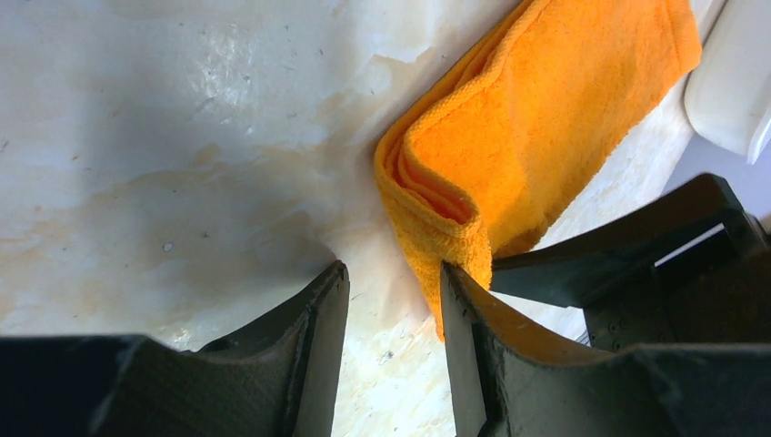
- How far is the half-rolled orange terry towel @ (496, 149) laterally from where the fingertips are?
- Right 0.048 m
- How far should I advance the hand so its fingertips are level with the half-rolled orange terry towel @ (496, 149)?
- ~0.059 m
